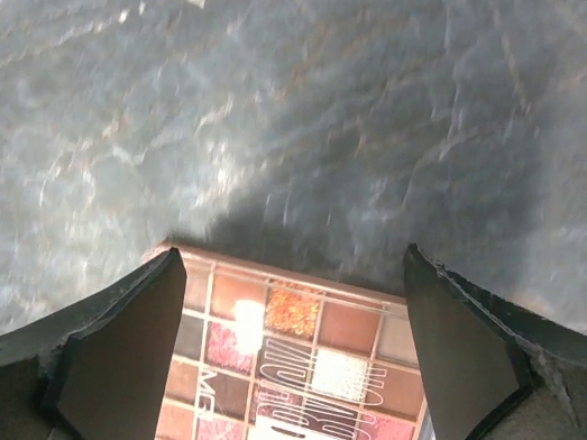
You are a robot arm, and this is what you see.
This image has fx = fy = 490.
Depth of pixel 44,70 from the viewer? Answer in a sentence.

Along the camera's viewing axis, pixel 44,70 is 0.165 m out.

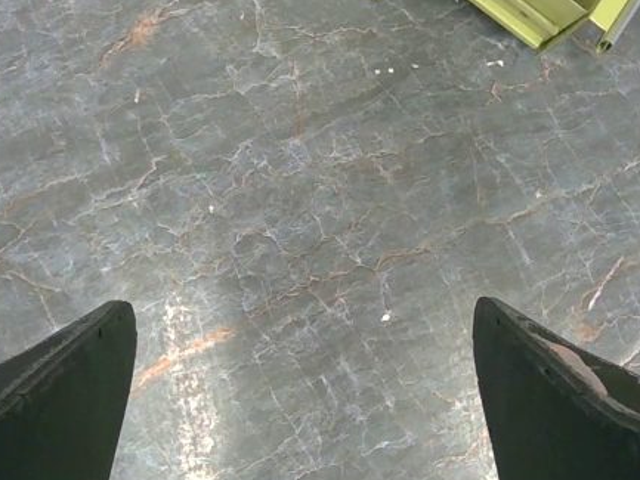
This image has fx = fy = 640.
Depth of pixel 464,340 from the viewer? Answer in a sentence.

Along the camera's viewing axis, pixel 464,340 is 0.335 m out.

